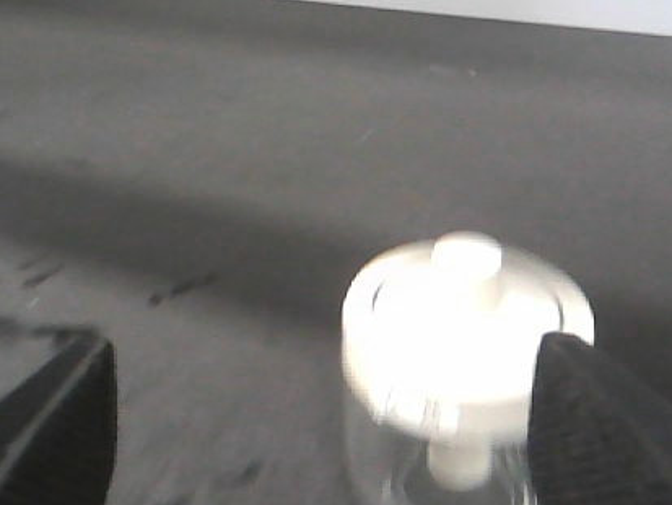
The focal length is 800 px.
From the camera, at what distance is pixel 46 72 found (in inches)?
27.42

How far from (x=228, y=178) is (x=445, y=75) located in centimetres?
23.9

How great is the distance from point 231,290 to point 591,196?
8.89 inches

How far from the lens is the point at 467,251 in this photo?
10.09 inches

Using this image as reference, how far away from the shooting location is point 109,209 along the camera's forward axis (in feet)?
1.601

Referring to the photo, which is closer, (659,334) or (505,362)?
(505,362)

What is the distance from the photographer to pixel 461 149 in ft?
1.787

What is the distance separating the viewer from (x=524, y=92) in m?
0.626

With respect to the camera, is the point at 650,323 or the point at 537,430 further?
the point at 650,323

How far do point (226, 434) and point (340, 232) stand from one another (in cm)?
16.0

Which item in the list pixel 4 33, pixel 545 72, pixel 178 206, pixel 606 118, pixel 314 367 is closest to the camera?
pixel 314 367

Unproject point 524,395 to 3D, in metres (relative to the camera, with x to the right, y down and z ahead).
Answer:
(0.055, 0.041, 0.237)

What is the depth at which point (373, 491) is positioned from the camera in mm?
304

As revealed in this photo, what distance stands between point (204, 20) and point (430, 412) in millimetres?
668

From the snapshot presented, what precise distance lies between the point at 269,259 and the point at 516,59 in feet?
1.176

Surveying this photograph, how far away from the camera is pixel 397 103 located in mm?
613

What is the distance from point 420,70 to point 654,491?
2.024ft

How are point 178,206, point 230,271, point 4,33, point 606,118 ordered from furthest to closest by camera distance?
point 4,33 > point 606,118 > point 178,206 > point 230,271

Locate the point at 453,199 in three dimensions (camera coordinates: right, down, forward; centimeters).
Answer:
(7.1, -3.2, 48.5)

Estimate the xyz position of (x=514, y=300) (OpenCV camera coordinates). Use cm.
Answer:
(5.8, 1.5, 26.0)

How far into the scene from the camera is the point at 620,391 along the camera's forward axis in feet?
0.318

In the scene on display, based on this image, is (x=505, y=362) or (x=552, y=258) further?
(x=552, y=258)

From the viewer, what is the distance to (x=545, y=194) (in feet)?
1.600
